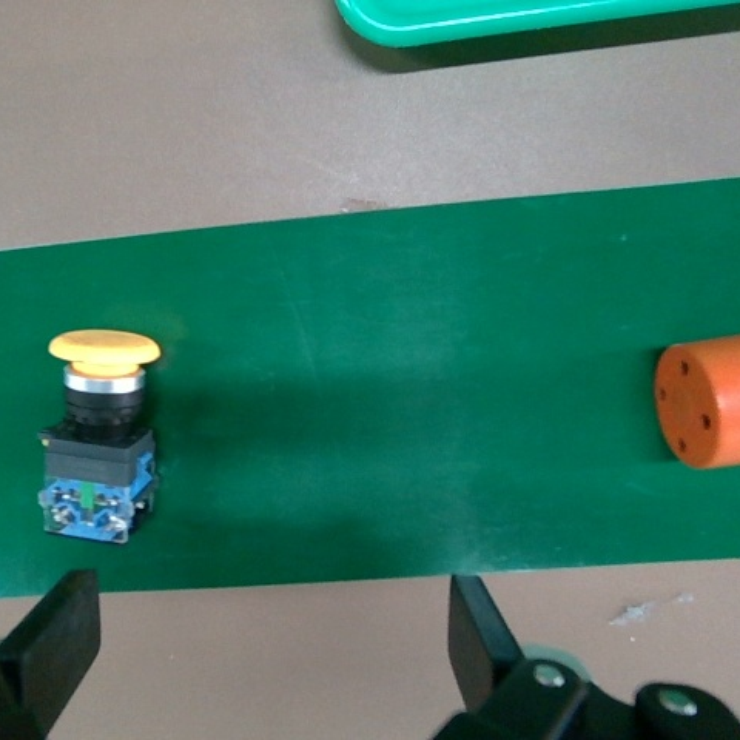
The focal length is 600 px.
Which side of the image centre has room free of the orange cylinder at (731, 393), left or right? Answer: left
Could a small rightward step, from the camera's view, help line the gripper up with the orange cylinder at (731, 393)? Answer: yes
